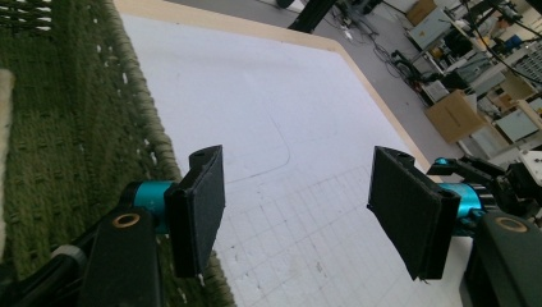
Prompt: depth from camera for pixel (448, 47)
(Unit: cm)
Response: Close to 383 centimeters.

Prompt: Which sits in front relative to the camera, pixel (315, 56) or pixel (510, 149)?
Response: It's pixel (315, 56).

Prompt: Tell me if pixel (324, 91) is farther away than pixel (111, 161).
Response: yes

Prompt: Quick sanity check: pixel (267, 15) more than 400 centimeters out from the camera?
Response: no

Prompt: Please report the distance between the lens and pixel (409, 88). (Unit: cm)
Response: Roughly 314 centimeters.

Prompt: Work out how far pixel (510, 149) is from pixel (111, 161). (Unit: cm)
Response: It's about 449 centimeters.

